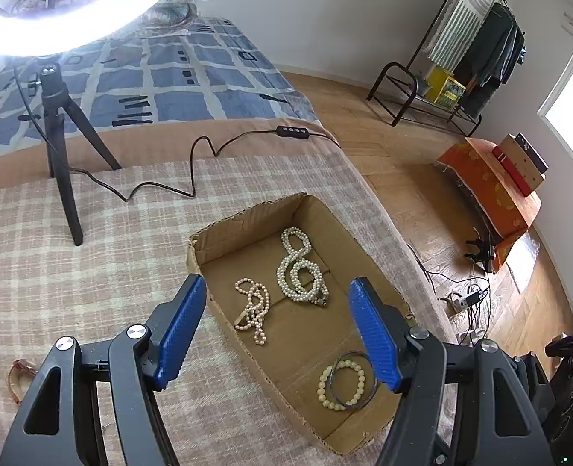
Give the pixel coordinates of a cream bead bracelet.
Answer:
[341,385]

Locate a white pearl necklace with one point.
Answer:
[298, 269]

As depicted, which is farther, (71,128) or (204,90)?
(204,90)

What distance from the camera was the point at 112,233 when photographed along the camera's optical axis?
0.27 meters

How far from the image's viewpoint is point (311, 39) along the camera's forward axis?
1.36 meters

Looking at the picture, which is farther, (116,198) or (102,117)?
(102,117)

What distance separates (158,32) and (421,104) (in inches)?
89.39

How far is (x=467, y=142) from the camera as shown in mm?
1217

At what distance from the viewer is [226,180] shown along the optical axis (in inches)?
14.73

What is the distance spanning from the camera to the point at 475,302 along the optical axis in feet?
2.67

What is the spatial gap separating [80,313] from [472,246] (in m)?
1.49

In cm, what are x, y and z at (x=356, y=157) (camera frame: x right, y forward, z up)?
(33.5, 118.0, 35.3)

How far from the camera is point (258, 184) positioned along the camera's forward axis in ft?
1.28

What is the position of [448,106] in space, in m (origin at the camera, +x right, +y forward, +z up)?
(1.372, 1.712, 1.020)

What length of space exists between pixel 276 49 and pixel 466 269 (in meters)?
1.63

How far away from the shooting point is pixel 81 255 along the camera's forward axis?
237 mm

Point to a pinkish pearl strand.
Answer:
(253, 310)

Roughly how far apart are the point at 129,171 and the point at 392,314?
37.0 cm

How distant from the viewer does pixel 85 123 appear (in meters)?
0.22

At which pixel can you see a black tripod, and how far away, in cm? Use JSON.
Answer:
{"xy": [61, 148], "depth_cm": 18.9}

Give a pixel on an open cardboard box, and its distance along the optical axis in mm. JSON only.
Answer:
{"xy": [320, 216], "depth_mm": 329}
